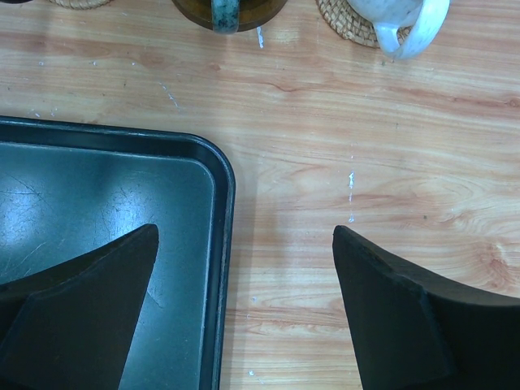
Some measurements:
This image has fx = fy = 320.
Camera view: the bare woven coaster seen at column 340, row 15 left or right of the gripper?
right

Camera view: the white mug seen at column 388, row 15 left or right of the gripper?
right

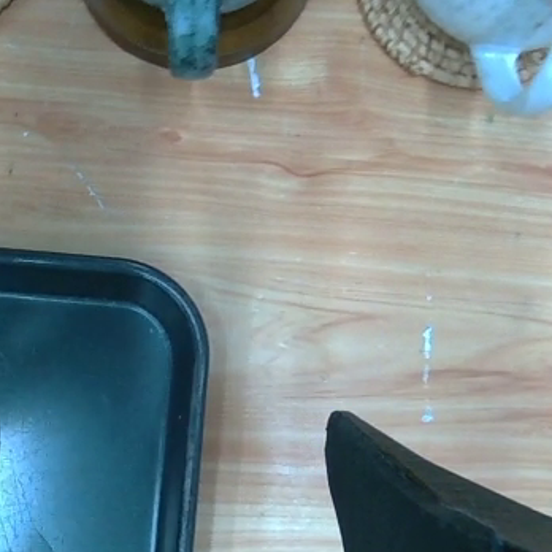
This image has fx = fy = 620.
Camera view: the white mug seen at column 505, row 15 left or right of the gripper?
right

